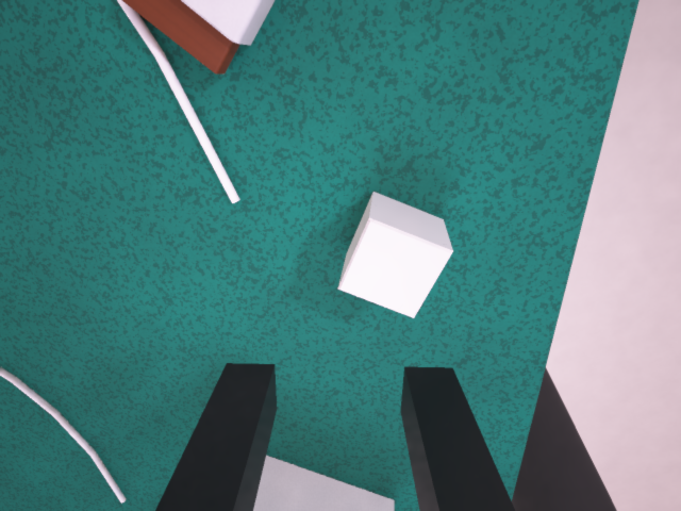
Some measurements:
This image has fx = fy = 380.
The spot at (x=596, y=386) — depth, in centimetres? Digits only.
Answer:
129.9
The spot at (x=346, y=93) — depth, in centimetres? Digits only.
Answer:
12.0
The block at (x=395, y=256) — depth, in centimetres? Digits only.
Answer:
11.4
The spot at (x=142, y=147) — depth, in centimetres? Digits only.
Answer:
13.7
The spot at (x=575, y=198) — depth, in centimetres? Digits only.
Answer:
12.6
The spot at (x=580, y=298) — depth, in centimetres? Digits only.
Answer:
115.6
